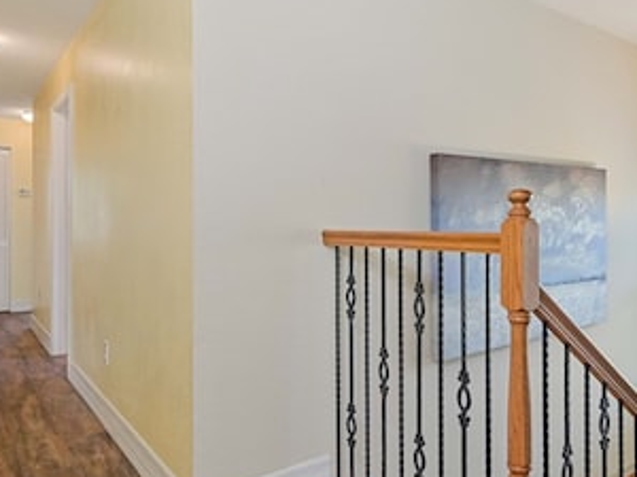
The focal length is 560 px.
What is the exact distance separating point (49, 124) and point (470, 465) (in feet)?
14.6

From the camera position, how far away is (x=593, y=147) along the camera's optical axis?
11.8ft

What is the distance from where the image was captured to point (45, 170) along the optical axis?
5.59m

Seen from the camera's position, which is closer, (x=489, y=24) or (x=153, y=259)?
(x=153, y=259)

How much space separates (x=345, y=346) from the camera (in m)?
2.44

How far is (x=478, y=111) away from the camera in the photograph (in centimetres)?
294

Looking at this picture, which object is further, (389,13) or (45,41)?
(45,41)

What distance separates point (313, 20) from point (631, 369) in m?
3.38

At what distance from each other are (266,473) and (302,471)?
0.52ft

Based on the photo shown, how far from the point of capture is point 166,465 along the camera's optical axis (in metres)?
2.36

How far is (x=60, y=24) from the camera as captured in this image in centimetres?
392

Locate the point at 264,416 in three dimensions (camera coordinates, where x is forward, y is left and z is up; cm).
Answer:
(224, 19, -70)

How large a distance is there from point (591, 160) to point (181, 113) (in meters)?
2.74

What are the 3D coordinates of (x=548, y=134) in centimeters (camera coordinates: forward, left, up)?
(331, -146, 66)

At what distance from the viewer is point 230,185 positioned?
2181mm

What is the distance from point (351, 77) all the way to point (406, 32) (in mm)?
436

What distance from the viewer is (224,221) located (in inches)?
85.5

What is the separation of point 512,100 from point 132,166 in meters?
2.07

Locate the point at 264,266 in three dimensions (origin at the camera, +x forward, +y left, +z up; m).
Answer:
(2.25, 0.19, -0.11)

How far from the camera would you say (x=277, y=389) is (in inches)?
89.3

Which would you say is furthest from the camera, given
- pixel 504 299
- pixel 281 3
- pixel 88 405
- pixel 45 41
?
pixel 45 41

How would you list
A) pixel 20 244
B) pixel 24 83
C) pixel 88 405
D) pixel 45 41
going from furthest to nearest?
pixel 20 244
pixel 24 83
pixel 45 41
pixel 88 405

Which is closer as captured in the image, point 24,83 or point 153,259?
point 153,259
